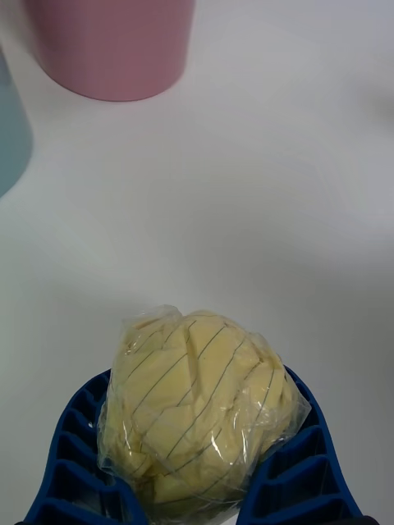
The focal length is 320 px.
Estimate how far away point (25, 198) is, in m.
0.247
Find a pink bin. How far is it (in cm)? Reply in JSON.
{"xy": [103, 50], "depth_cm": 25.1}
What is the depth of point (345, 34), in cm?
40.2
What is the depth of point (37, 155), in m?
0.262
